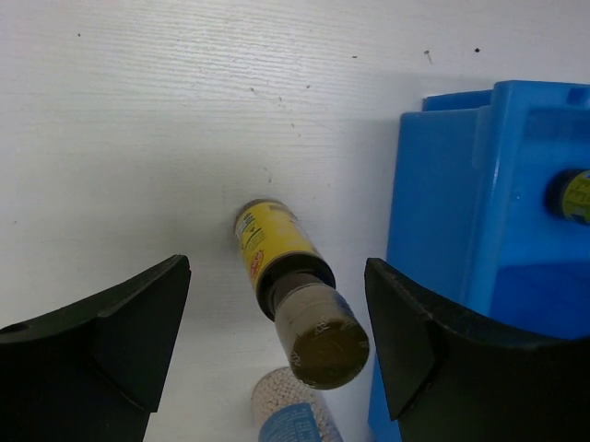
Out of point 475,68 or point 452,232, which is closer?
point 452,232

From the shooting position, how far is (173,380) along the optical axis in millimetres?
281

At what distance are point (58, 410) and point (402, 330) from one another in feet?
0.265

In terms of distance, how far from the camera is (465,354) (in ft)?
0.207

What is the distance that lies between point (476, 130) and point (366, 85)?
9.7 centimetres

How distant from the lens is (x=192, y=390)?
28.7 centimetres

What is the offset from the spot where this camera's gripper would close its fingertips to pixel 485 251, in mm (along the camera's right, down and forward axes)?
(100, -4, 23)

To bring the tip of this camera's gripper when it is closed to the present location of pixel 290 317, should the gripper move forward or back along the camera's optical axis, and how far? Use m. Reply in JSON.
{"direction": "back", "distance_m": 0.022}

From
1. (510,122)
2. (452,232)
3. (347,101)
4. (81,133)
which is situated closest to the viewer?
(510,122)

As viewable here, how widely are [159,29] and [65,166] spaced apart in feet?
0.331

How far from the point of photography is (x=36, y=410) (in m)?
0.065

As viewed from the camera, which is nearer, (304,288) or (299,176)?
(304,288)

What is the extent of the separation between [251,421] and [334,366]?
22.9cm

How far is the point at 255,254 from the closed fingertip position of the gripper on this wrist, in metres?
0.033

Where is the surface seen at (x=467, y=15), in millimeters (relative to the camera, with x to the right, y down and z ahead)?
(125, -145, 248)

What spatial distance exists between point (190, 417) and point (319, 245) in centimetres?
17.7

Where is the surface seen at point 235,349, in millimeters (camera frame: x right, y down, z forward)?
(-41, 98, 284)

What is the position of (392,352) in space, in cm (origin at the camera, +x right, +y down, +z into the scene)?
(3.1, 3.8, 10.7)

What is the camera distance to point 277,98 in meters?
0.237

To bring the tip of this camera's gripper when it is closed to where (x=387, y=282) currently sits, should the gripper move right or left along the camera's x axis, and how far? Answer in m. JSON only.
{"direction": "right", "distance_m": 0.036}

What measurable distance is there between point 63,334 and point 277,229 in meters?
0.129

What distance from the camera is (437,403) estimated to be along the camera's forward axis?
7.5 centimetres

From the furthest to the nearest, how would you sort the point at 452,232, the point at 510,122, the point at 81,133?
1. the point at 81,133
2. the point at 452,232
3. the point at 510,122

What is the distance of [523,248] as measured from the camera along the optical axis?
1.028ft

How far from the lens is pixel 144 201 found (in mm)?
238

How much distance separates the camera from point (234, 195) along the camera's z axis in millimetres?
250

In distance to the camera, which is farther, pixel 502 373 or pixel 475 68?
pixel 475 68
